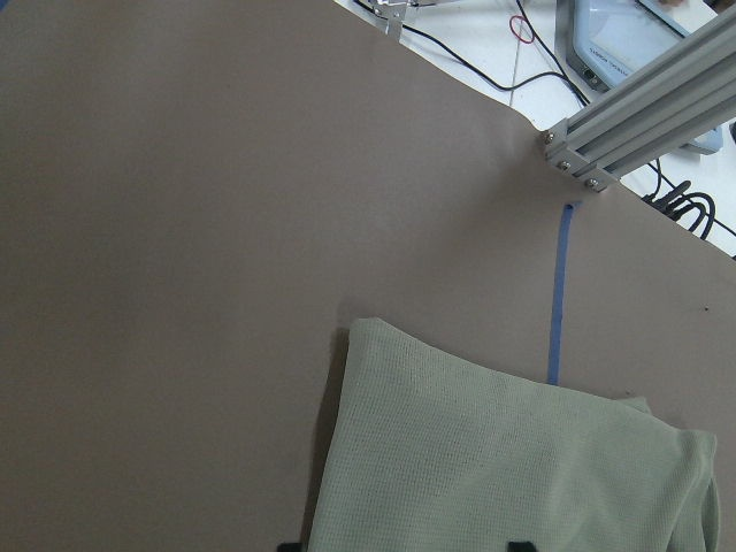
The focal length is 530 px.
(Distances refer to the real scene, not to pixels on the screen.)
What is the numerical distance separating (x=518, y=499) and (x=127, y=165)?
30.1 cm

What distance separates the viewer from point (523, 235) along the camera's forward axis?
0.41 meters

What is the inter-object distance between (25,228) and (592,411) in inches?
14.65

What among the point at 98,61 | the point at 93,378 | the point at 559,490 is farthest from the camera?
the point at 559,490

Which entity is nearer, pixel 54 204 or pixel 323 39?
pixel 54 204

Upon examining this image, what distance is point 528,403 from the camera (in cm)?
36.4

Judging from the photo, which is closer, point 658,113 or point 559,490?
point 559,490

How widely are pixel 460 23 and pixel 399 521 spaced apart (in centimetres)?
56.0

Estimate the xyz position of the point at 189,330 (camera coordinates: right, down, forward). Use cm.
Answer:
(-9.1, 2.6, 27.2)

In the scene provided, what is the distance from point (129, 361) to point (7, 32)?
182mm

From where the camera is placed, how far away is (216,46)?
1.087 ft

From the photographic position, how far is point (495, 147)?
1.401ft

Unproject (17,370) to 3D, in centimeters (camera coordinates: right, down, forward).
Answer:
(-15.3, 4.0, 23.2)

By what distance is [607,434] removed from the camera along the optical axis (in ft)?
1.28

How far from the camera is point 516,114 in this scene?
1.482ft

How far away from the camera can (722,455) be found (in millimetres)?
448

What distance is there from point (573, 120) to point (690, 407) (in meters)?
0.26

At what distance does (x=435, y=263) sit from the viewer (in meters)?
0.36

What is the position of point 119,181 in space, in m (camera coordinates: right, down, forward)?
(-0.130, -0.051, 0.278)

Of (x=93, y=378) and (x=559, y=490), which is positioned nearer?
(x=93, y=378)

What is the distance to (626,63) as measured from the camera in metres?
0.74

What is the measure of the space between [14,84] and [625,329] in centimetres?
44.5

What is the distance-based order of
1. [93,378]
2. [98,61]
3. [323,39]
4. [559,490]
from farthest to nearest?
[323,39] > [559,490] > [98,61] > [93,378]
